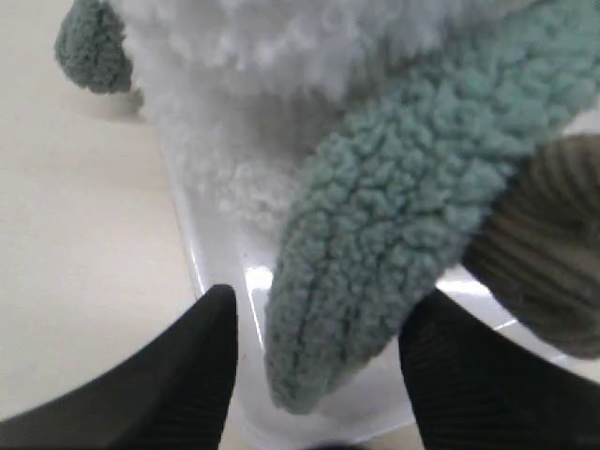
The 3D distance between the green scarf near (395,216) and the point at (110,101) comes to 199 mm.
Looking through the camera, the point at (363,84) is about 89 mm away.
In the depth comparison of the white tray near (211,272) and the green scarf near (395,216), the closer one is the green scarf.
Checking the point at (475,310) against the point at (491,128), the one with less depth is the point at (491,128).
